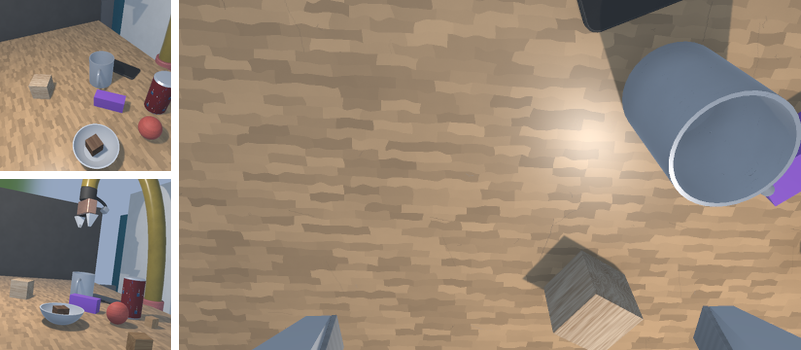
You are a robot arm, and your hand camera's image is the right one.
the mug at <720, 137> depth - 37.8 cm
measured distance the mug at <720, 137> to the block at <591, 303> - 17.8 cm
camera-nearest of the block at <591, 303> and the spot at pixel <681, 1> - the spot at pixel <681, 1>
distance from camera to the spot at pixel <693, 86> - 31.0 cm
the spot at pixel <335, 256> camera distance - 46.3 cm
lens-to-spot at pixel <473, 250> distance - 46.8 cm
